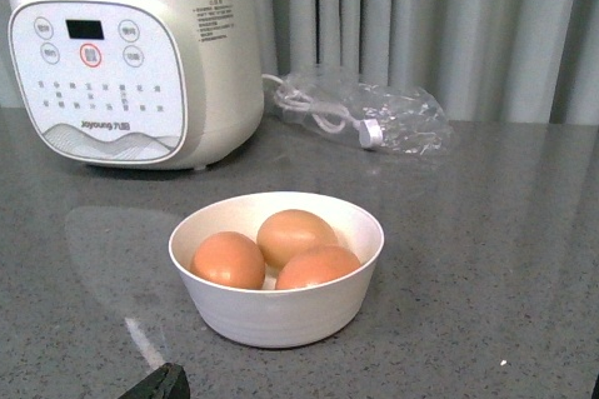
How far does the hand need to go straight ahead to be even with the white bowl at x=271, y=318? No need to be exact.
12 cm
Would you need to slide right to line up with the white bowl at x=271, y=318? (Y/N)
N
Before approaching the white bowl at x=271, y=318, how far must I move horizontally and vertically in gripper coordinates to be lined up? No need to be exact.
left: 4 cm; down: 7 cm
